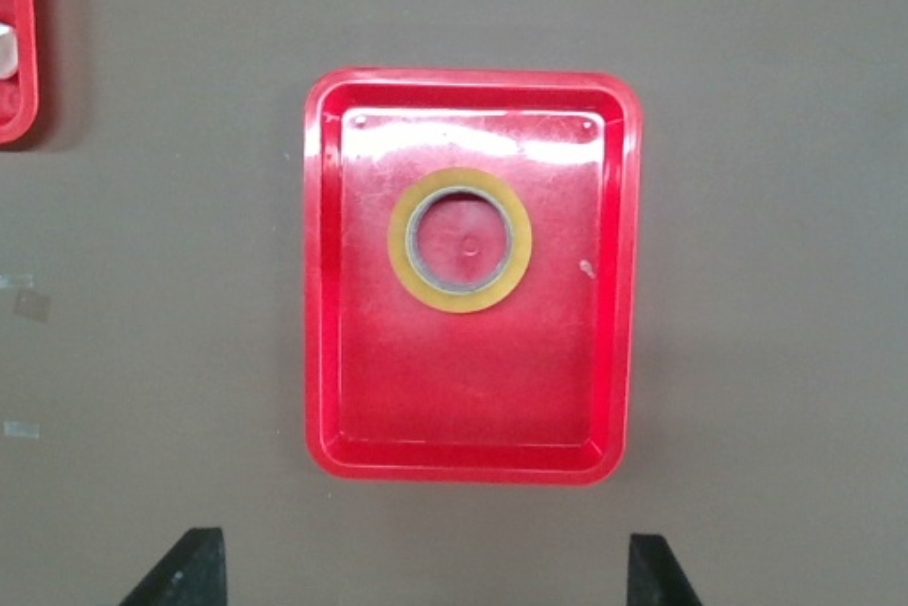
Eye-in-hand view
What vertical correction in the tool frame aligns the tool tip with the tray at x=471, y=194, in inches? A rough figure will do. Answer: up: 4
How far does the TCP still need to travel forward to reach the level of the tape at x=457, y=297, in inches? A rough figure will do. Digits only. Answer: 15
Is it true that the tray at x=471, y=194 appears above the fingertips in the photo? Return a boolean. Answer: True
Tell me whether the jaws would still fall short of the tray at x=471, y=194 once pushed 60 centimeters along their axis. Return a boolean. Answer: False
